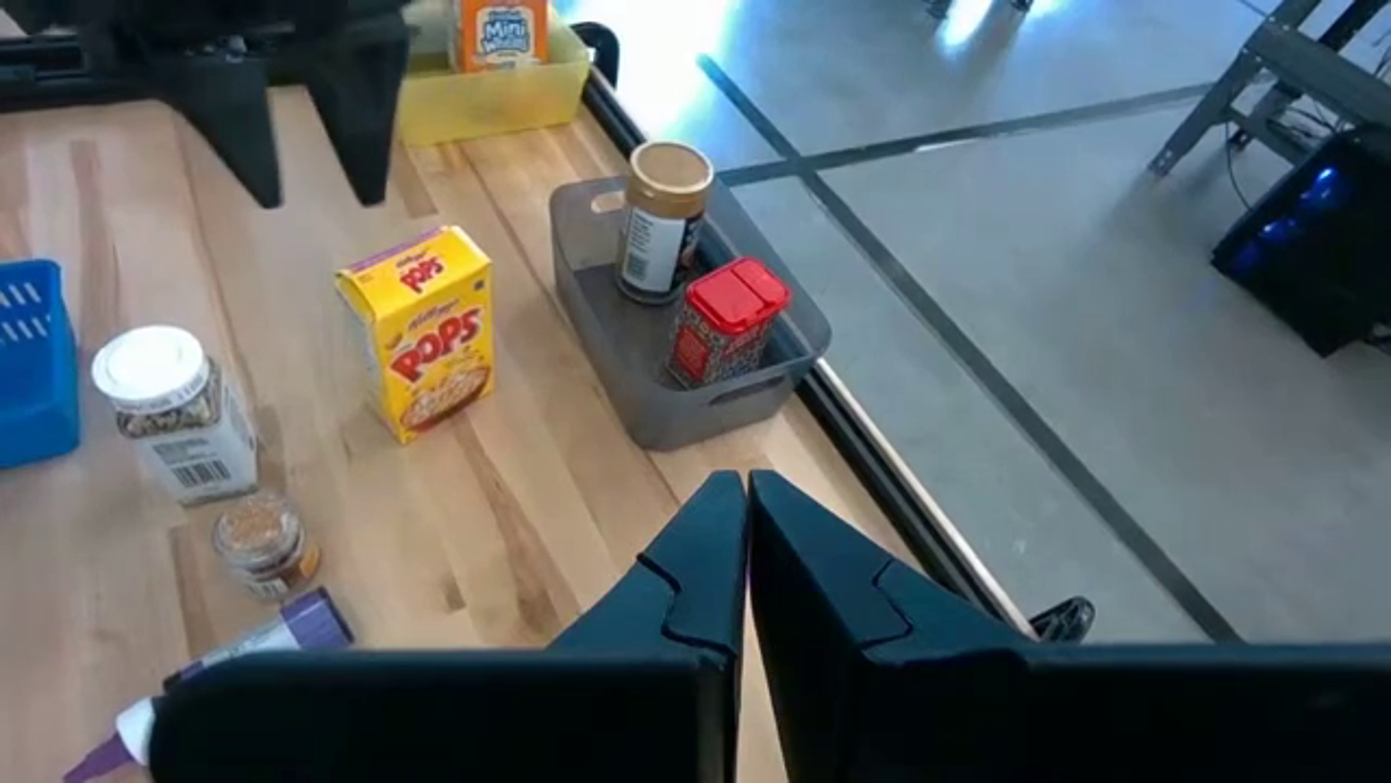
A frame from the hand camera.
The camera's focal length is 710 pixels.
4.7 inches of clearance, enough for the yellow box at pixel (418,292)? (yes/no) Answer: Yes.
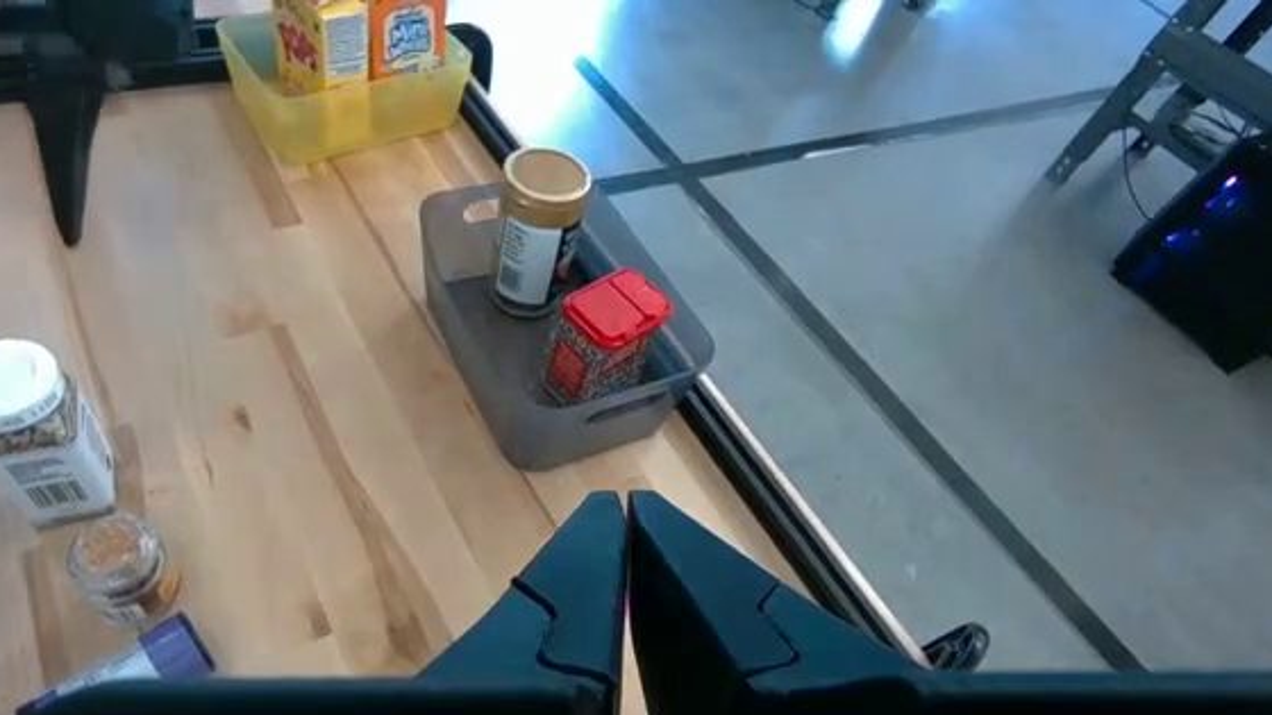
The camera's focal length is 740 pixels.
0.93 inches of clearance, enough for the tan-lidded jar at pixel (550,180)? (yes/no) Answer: No.
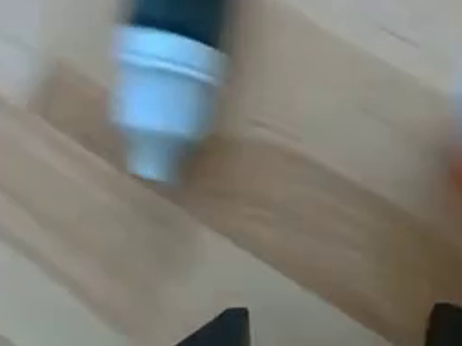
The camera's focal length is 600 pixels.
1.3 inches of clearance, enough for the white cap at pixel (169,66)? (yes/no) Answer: Yes.
